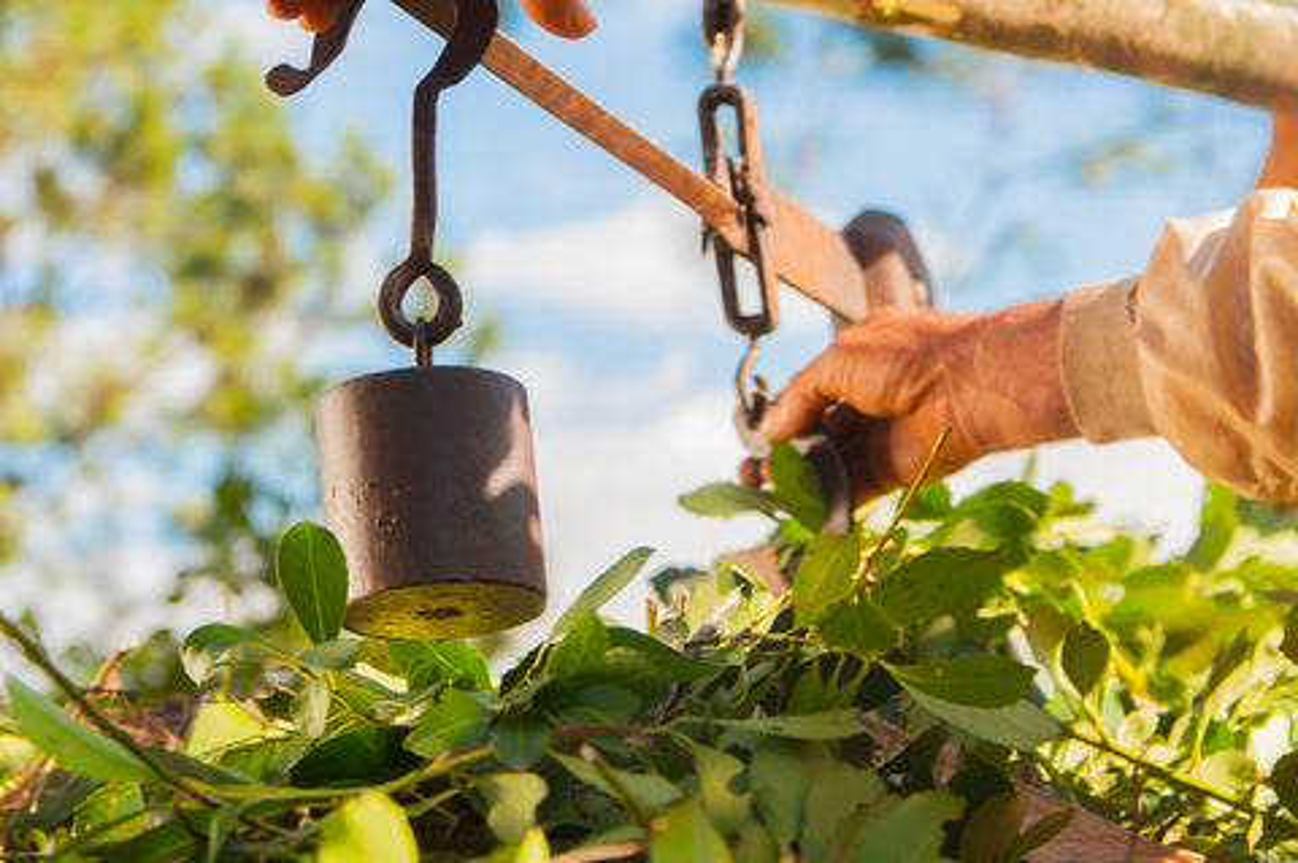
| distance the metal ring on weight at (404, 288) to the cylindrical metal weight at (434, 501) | 0.10 m |
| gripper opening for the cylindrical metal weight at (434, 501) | 0.09 m |
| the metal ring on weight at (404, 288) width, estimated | 0.04 m |
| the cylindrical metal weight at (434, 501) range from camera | 0.89 m |
